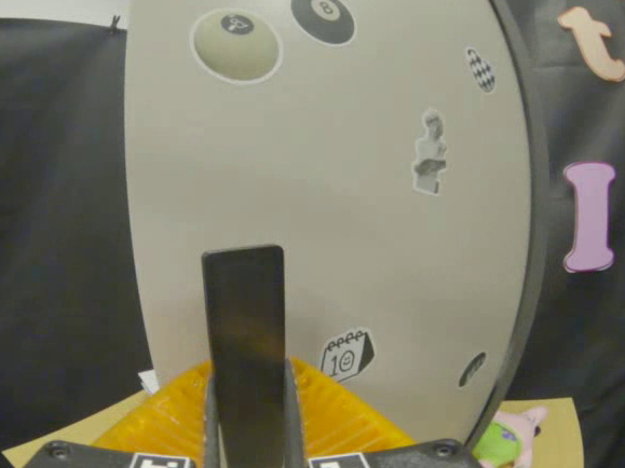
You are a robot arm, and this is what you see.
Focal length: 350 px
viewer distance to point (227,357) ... 4.7in
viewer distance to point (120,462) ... 2.1in
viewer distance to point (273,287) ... 4.9in
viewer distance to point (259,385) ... 5.0in
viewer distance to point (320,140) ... 6.2in
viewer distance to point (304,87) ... 5.9in
